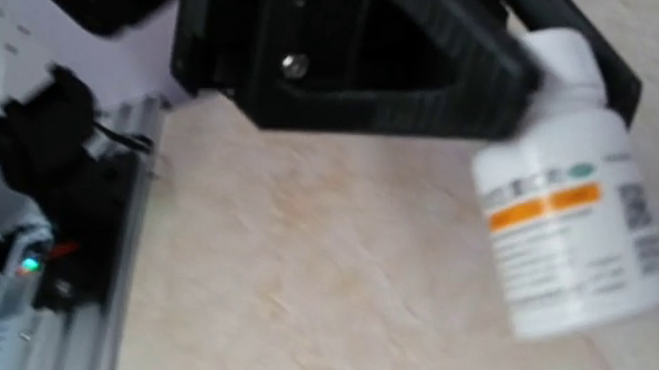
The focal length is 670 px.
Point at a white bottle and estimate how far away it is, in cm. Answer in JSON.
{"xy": [582, 263], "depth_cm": 11.4}
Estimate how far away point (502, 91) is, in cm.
12.2
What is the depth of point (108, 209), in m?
0.564
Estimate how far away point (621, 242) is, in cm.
11.4
